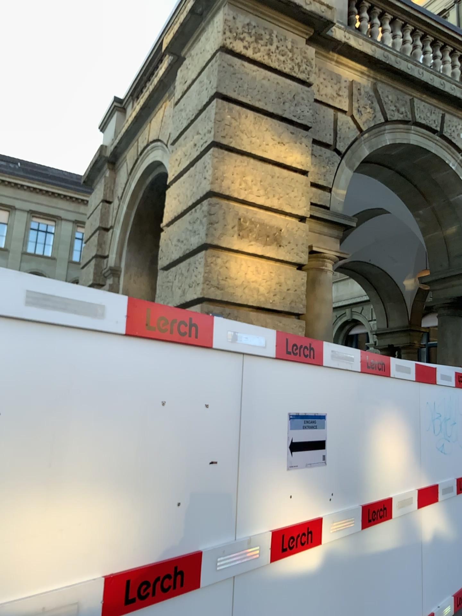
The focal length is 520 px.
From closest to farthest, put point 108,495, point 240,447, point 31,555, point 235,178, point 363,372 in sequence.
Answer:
point 31,555, point 108,495, point 240,447, point 363,372, point 235,178

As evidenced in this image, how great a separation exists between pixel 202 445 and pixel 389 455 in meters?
1.98

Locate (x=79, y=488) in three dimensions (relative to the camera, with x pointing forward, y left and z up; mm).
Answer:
(1766, 514, -639)

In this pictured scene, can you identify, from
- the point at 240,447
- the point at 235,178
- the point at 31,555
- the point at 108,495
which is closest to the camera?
the point at 31,555

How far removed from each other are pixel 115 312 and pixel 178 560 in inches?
40.4

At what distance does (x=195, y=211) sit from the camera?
4977mm

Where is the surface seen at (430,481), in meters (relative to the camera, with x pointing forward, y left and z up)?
(4.29, -1.66, -1.49)

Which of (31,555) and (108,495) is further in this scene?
(108,495)

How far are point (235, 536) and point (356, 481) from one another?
1218mm

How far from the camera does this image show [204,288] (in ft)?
15.4

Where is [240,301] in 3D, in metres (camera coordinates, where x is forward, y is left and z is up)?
(4.78, -0.10, 0.01)

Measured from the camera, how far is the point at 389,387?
3.78 meters

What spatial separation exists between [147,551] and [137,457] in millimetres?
360

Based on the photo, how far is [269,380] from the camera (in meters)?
2.66

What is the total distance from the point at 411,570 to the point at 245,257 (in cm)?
289

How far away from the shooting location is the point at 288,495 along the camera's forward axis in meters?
2.71

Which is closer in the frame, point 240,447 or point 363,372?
point 240,447

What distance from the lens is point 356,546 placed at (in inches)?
127

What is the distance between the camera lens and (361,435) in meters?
3.38

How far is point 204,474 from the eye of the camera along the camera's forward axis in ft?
7.38

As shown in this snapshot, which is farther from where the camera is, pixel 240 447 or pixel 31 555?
pixel 240 447

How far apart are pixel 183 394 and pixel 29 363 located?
28.2 inches

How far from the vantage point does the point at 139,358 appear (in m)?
2.02
